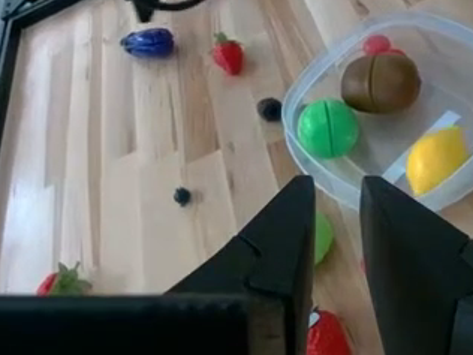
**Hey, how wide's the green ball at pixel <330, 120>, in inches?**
1.9 in

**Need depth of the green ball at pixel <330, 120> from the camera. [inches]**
14.8 in

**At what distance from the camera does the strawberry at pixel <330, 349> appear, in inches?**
12.4 in

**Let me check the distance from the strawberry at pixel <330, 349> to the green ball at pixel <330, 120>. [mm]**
161 mm

